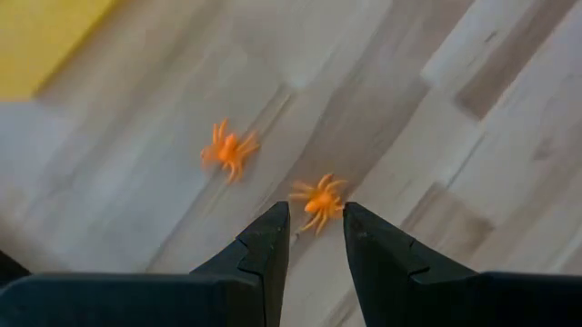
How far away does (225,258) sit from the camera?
0.065 meters

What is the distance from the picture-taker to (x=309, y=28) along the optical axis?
159mm

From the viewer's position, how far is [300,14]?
15.8 cm

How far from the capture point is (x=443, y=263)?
0.063 metres

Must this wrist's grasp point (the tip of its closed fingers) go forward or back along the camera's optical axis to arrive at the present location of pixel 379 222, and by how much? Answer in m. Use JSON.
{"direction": "back", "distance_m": 0.024}

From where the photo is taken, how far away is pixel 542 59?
160 millimetres

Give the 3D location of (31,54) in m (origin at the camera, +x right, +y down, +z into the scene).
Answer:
(-0.126, -0.054, 0.141)

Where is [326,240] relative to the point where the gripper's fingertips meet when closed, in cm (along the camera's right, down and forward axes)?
(0.9, 2.2, 5.4)

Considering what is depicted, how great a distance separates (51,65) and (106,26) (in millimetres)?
36

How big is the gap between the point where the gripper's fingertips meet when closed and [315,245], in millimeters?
60

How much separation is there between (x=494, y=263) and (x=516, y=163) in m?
0.058

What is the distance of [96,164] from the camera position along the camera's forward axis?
0.161 metres

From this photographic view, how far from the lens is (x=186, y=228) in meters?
0.163

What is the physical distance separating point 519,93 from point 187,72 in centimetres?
18.2

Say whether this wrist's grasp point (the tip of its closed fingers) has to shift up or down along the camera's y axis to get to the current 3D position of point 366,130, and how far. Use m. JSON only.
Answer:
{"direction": "up", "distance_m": 0.038}

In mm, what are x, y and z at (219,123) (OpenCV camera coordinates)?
(-40, -23, 161)

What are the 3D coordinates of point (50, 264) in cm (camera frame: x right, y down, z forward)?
(-13.6, 5.6, 16.3)

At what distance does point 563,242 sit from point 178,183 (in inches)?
8.58

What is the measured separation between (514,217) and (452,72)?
0.291ft

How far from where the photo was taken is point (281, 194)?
0.162 metres

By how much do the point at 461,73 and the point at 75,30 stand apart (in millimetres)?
206

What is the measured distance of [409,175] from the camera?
0.162 meters
